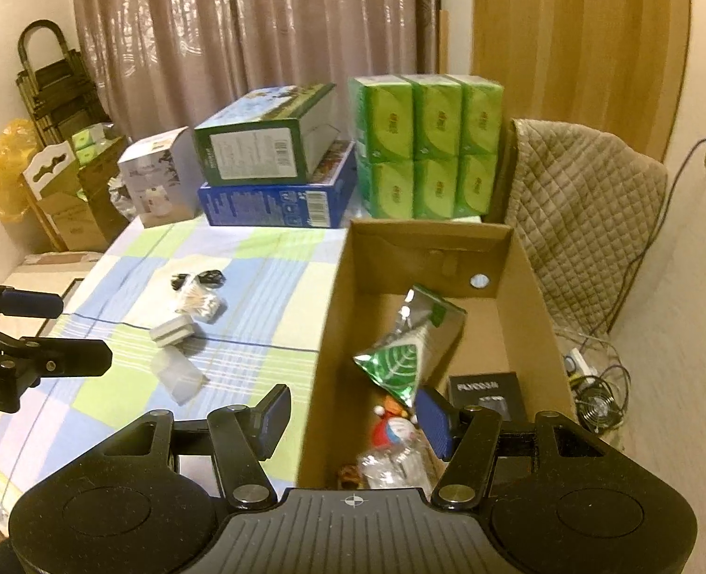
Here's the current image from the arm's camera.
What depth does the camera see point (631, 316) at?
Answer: 71.5 cm
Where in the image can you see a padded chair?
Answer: (584, 218)
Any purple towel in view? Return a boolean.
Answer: False
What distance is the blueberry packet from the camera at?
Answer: I don't see the blueberry packet anywhere in the frame.
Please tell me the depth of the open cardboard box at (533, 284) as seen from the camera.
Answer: 34.7 cm
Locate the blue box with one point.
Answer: (279, 200)
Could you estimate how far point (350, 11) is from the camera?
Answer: 111.9 cm
